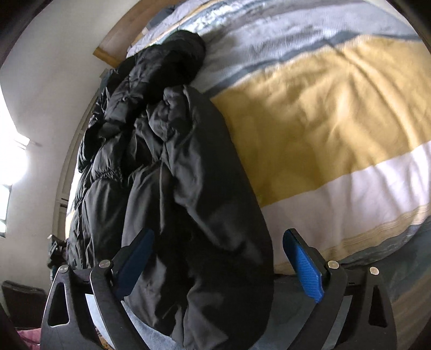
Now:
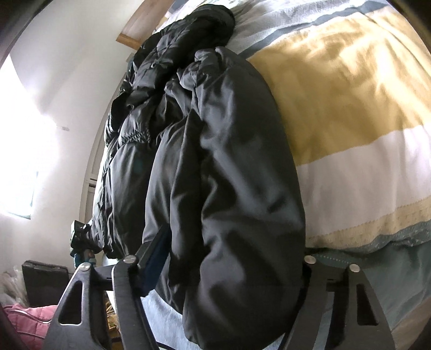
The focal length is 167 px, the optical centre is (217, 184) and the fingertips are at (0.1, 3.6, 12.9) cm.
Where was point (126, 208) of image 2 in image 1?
[103, 241]
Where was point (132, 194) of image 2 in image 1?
[108, 229]
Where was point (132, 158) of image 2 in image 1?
[107, 196]
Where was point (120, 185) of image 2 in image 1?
[97, 219]
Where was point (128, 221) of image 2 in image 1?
[107, 254]
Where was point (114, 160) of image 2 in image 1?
[90, 194]
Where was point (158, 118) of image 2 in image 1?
[129, 156]
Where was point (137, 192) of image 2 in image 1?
[113, 227]
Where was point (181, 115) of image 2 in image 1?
[150, 157]
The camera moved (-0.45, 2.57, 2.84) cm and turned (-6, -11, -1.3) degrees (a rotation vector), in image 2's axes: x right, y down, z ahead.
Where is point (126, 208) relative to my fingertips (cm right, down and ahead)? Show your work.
Match in image 1: (103, 241)
Lens distortion: too large to triangulate
Estimated depth: about 18.7 cm
Right of the camera: about -11.6 cm
Down from the camera: about 3.0 cm
Offset = (right, down, depth) - fingertips = (-11.6, 3.0, 18.7) - (0.1, 3.6, 12.9) = (-11.7, -0.6, 5.8) cm
Between the fingers? no
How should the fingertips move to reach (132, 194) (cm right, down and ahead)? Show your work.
Match in image 1: (108, 229)
Lens distortion: too large to triangulate
Estimated depth: about 19.0 cm
Right of the camera: about -10.7 cm
Down from the camera: about 1.2 cm
Offset = (right, down, depth) - fingertips = (-10.7, 1.2, 19.0) - (0.1, 3.6, 12.9) = (-10.8, -2.4, 6.1) cm
Between the fingers? no
